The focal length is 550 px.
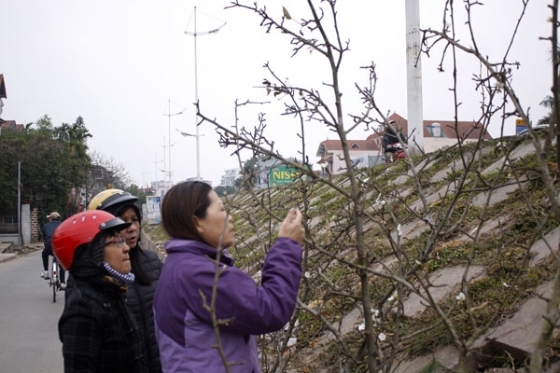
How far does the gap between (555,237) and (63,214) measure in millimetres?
40683

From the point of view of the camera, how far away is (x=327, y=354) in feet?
12.6

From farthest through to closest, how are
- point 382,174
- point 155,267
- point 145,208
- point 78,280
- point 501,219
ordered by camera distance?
point 145,208 → point 382,174 → point 501,219 → point 155,267 → point 78,280

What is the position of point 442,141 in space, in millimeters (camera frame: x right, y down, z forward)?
(9900, -2752, 33438)

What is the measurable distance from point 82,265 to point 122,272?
0.64 feet

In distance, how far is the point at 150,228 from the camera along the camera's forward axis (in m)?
28.5

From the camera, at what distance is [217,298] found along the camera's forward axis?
1.78 metres

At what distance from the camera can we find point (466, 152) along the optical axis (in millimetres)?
6141

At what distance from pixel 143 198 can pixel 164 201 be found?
198 ft

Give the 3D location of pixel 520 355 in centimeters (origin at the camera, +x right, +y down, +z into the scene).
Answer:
(116, 82, 266)

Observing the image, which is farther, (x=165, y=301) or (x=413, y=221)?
(x=413, y=221)

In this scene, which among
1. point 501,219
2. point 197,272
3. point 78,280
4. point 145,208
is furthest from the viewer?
point 145,208

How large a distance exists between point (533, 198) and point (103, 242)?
303 centimetres

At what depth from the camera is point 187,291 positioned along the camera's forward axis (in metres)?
1.84

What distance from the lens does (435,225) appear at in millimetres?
2482

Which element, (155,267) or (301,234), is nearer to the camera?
(301,234)

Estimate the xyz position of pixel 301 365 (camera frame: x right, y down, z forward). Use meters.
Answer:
(0.15, 1.29, 3.96)

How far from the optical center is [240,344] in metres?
1.90

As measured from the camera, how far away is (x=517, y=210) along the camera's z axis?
13.3ft

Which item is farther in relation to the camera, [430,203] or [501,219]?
[430,203]

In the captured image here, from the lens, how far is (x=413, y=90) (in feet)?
31.2

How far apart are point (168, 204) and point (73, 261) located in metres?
0.84

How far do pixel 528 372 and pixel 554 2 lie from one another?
1.07 meters
